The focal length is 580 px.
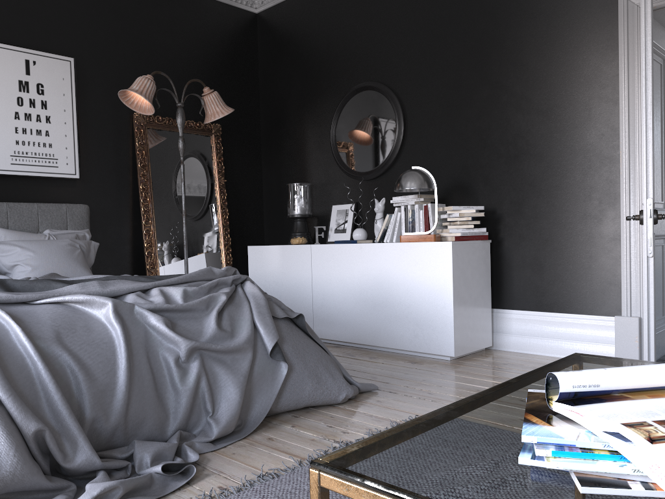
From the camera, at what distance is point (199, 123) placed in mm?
5979

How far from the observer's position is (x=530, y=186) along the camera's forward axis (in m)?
4.40

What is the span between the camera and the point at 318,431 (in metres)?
2.78

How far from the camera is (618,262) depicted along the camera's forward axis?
3988 mm

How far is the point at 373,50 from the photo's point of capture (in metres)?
5.41

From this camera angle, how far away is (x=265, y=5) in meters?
6.41

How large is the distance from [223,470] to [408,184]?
105 inches

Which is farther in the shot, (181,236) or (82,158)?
(181,236)

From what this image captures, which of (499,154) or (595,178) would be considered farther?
(499,154)

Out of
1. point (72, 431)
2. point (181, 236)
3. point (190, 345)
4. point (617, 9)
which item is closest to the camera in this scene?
point (72, 431)

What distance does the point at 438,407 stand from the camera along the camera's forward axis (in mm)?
3110

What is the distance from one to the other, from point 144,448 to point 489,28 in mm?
3983

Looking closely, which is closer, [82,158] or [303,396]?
[303,396]

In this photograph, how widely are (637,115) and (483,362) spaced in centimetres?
198

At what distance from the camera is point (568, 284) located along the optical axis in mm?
4236

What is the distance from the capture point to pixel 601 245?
406cm

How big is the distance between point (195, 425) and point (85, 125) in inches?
140

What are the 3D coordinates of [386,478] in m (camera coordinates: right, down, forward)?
(0.08, 0.32, 0.85)

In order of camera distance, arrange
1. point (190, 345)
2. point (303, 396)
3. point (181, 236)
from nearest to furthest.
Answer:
point (190, 345) → point (303, 396) → point (181, 236)

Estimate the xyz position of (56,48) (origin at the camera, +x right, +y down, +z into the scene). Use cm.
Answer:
(-239, -184, 500)

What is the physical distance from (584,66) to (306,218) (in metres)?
2.93

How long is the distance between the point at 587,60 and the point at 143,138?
390 centimetres

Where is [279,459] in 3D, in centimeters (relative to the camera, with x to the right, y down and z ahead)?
(-22, 84, 243)
